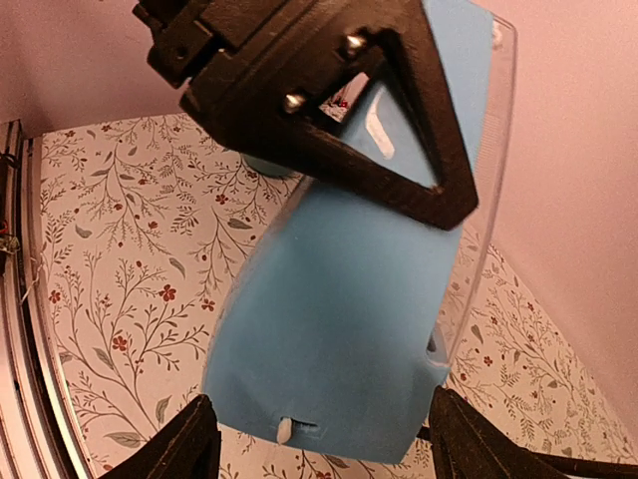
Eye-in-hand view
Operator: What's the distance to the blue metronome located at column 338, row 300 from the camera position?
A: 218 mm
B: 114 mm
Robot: B
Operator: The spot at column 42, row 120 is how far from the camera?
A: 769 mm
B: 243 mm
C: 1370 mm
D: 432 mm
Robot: D
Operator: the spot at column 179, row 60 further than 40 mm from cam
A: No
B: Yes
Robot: B
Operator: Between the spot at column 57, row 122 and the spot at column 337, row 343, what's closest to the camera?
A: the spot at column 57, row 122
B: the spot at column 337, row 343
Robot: B
